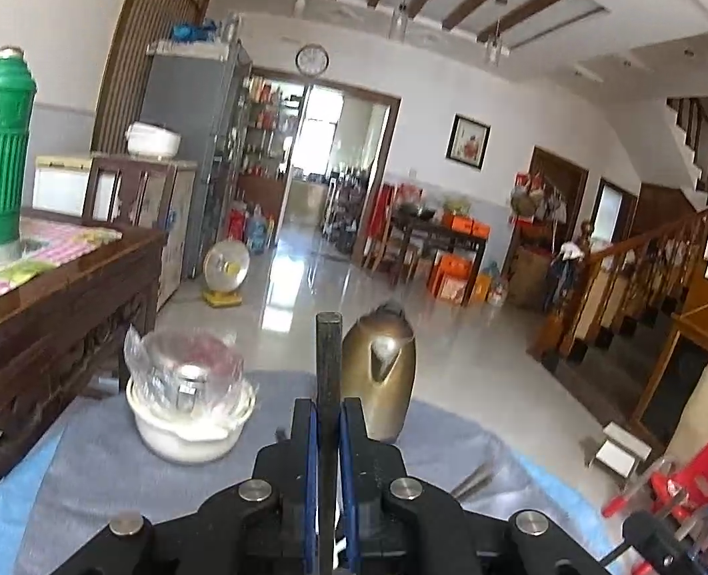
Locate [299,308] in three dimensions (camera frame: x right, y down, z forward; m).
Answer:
(-0.398, 0.150, 2.957)

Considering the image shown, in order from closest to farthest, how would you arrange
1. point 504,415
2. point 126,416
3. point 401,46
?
point 126,416 < point 504,415 < point 401,46

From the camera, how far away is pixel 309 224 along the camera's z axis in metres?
5.04

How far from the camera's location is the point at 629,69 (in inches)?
119.96

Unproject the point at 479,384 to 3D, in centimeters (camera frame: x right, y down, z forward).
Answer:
(80.7, 60.5, 247.6)

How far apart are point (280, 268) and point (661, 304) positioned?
364.5 cm

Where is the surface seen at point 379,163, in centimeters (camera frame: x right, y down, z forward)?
(30.3, -143.4, 459.8)

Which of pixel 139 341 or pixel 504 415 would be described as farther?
pixel 504 415

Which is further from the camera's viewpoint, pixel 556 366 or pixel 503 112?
pixel 503 112

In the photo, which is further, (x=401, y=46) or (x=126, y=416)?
(x=401, y=46)

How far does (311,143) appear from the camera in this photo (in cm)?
468.0

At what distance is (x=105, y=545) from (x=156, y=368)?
1.466ft

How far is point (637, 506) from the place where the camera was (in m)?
1.39

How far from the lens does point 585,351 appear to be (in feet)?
9.82

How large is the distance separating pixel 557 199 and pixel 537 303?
1462 mm

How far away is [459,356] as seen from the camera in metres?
2.83

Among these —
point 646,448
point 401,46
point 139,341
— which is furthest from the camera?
point 401,46

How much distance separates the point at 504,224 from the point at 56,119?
4.81 metres

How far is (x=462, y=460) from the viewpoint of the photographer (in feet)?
2.19

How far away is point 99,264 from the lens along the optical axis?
1.873 feet

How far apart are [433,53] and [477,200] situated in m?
1.87

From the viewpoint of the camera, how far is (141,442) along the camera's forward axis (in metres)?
0.50

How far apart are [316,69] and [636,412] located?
4.42 meters
